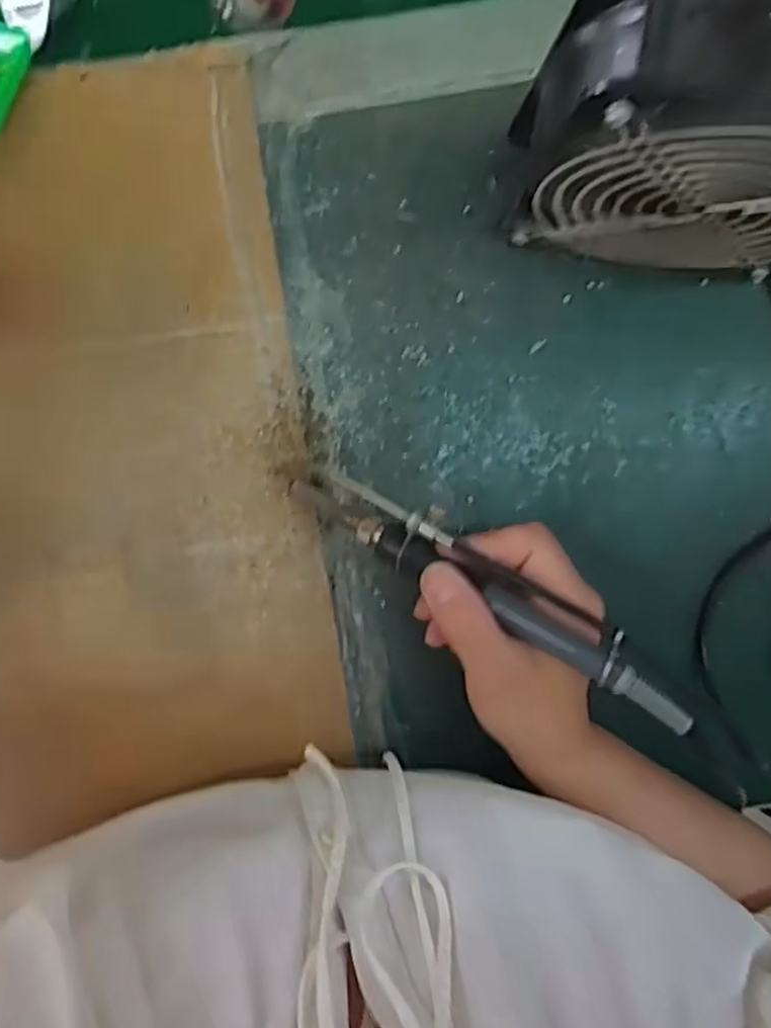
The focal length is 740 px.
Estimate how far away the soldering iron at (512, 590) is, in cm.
31.7
